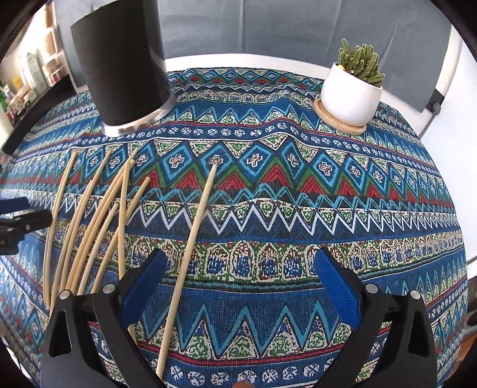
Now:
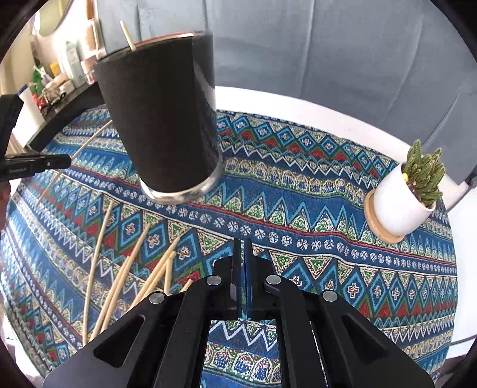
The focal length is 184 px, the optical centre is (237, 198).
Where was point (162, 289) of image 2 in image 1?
[119, 197]
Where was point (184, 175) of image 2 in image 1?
[139, 99]
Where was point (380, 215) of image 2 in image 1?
[331, 109]
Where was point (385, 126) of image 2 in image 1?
[329, 64]
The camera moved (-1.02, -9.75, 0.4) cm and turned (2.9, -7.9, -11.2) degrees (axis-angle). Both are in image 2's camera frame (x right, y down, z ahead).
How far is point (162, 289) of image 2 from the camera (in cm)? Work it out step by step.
In image 1: (119, 197)
Lens distortion: too large to triangulate
Estimated depth ≈ 14.7 cm
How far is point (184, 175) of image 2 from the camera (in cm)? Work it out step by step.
In image 1: (139, 99)
Lens distortion: too large to triangulate
Estimated depth ≈ 17.8 cm
